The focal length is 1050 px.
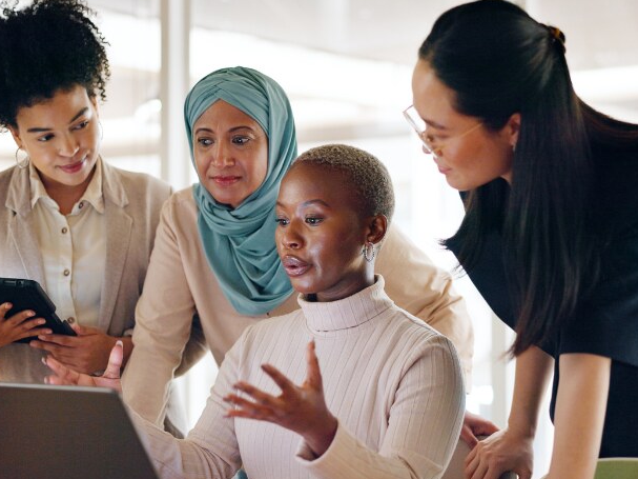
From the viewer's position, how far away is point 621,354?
4.48 ft

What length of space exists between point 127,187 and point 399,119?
4.55 ft

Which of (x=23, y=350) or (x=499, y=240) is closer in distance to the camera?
(x=499, y=240)

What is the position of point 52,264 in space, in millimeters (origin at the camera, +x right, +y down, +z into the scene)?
(-651, 62, 2544)

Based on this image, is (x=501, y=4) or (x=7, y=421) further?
(x=501, y=4)

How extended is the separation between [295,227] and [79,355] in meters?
0.80

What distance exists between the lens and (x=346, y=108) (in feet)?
12.6

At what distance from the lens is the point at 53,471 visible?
1236 mm

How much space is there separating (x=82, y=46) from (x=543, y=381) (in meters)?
1.46

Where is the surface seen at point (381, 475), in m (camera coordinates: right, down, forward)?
(0.09, 0.33, 1.46)

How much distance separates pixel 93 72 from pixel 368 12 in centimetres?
145

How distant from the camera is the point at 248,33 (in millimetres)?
4046

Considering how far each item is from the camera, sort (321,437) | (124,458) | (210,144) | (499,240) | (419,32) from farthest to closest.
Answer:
(419,32) → (210,144) → (499,240) → (321,437) → (124,458)

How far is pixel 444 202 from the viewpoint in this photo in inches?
143

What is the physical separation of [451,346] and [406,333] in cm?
8

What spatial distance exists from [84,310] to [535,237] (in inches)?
56.2

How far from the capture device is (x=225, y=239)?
2.34 metres

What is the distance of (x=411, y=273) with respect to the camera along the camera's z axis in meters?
2.24

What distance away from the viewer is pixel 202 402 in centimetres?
410

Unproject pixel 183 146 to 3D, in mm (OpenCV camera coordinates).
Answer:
(-541, -369, 4169)

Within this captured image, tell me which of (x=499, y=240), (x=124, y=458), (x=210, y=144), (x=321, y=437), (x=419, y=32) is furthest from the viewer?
(x=419, y=32)

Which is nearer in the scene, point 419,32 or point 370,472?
point 370,472

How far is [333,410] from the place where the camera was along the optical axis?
1.75 m
